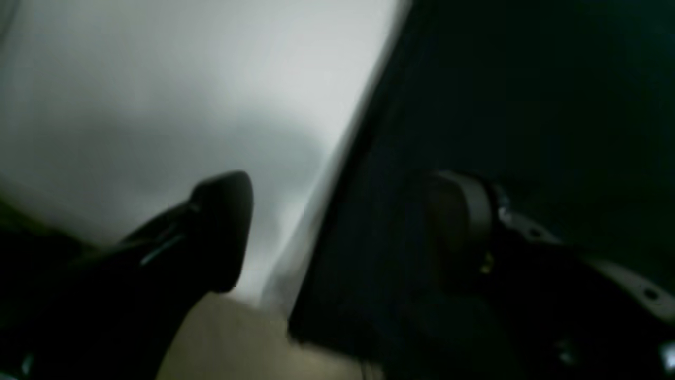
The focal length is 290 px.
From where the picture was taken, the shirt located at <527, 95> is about two hundred five millimetres away.
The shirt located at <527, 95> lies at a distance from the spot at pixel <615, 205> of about one hundred five millimetres.
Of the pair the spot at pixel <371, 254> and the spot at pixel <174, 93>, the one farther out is the spot at pixel <371, 254>.
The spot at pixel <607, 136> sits two hundred nine millimetres from the camera.
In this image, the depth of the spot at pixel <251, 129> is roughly one hundred seventy-seven millimetres.
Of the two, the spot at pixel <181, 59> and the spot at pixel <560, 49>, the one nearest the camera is the spot at pixel <181, 59>.
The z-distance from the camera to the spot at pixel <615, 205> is two hundred nine millimetres.
